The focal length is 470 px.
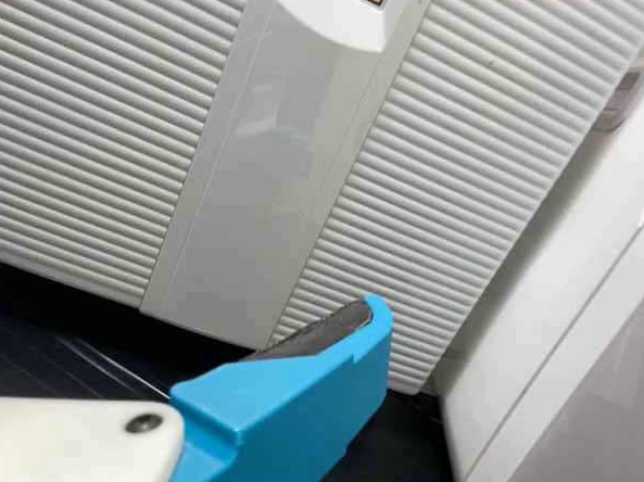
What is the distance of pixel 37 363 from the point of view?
0.934 ft

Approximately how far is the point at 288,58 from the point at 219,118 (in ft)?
0.164

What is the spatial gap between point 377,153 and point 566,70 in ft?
0.359

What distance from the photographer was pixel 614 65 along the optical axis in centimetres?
25.9

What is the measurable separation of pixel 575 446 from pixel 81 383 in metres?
0.269

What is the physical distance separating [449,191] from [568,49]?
0.312 ft

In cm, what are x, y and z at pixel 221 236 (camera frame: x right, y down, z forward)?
(-6.2, -0.3, 29.0)

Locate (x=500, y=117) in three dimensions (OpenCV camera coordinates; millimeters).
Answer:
(100, -69, 268)

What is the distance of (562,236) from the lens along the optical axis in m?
0.277

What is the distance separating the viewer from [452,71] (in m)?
0.257

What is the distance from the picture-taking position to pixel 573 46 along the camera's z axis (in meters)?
0.255

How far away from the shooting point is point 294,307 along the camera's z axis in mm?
311

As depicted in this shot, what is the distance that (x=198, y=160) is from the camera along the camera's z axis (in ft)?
0.896

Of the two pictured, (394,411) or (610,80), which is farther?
(394,411)

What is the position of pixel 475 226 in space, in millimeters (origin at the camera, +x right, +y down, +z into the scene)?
(95, -9, 294)

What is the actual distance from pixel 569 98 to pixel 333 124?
0.430ft

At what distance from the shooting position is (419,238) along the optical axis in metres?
0.297

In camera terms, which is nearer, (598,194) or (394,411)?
(598,194)

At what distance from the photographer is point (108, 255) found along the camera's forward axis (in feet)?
0.967

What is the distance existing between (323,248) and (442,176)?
0.276ft
